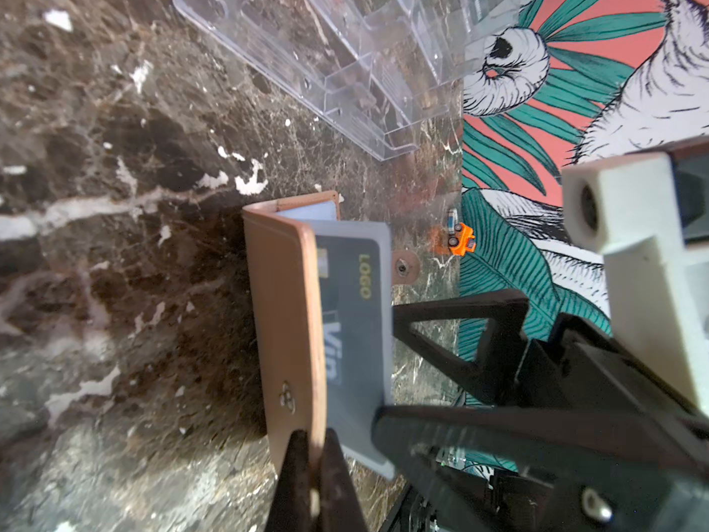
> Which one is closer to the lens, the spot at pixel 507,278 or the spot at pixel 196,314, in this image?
The spot at pixel 196,314.
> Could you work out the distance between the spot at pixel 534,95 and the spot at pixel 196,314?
74.7 cm.
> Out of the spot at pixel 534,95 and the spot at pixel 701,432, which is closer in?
The spot at pixel 701,432.
